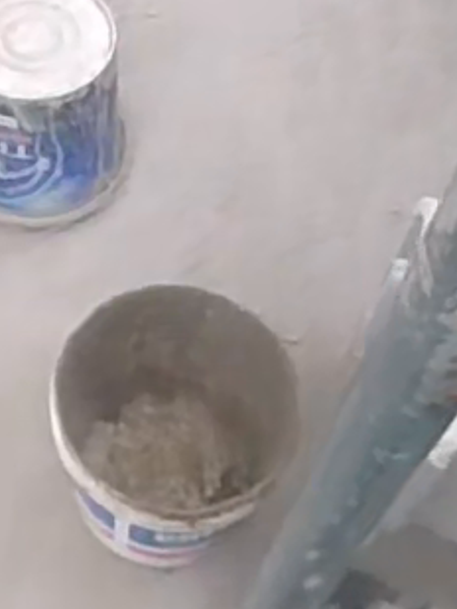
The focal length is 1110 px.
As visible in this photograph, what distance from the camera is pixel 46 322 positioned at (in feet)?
5.843

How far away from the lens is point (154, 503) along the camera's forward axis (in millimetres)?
1696

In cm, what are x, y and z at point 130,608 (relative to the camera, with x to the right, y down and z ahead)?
(-14.1, 42.8, 161.1)

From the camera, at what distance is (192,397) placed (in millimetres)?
1702

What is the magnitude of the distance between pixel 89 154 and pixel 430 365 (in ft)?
4.656

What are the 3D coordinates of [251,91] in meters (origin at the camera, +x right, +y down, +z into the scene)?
(0.040, -0.383, 1.992)

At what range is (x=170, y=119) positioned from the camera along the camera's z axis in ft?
6.497

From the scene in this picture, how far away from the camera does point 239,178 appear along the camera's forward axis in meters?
1.922

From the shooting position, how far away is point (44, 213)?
5.889ft

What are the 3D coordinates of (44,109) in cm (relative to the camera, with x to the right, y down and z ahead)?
(-27.2, -28.8, 161.1)

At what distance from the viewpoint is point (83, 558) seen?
64.64 inches

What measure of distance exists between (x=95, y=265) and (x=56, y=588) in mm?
518

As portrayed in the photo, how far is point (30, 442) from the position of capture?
1.700m

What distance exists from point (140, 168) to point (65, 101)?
33.6 cm

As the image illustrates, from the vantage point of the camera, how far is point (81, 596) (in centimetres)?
162.8
